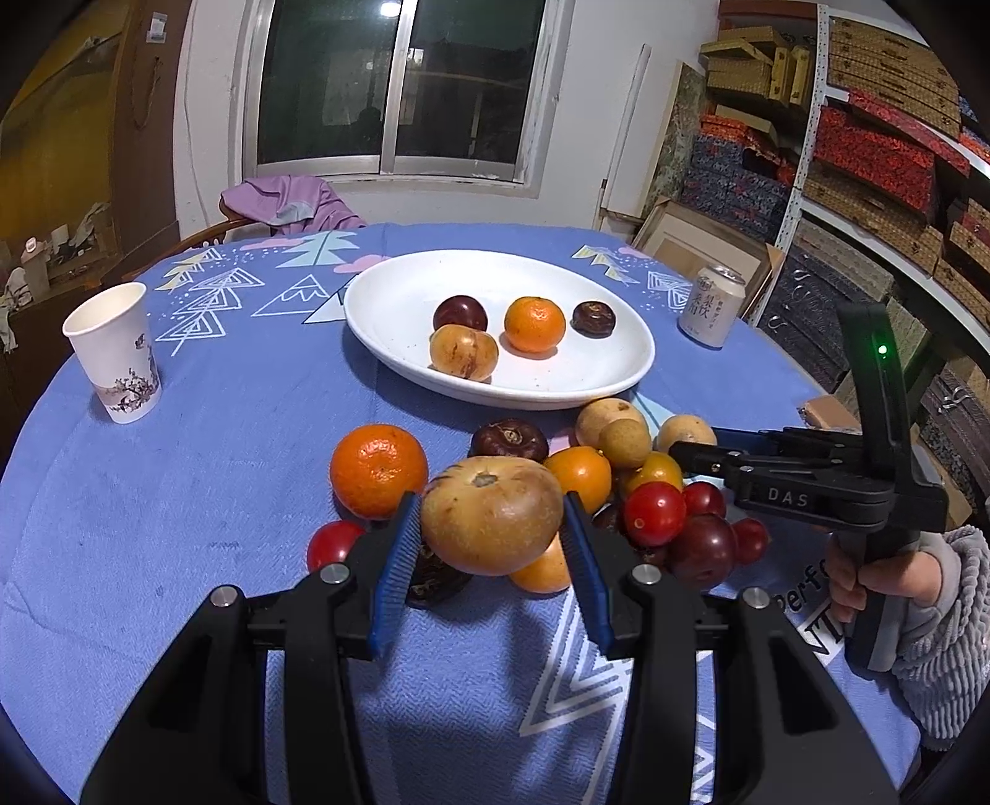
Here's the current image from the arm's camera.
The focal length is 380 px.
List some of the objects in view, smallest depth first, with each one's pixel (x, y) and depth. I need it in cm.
red cherry tomato: [331, 543], 13.7 cm
red cherry tomato: [654, 513], 15.3 cm
red cherry tomato: [752, 540], 16.8 cm
red cherry tomato: [701, 497], 18.5 cm
dark brown dried fruit: [518, 438], 20.8 cm
dark brown dried fruit: [463, 310], 26.7 cm
white oval plate: [390, 306], 31.5 cm
dark brown dried fruit: [591, 319], 32.9 cm
silver drink can: [716, 296], 35.8 cm
purple cloth: [291, 205], 84.1 cm

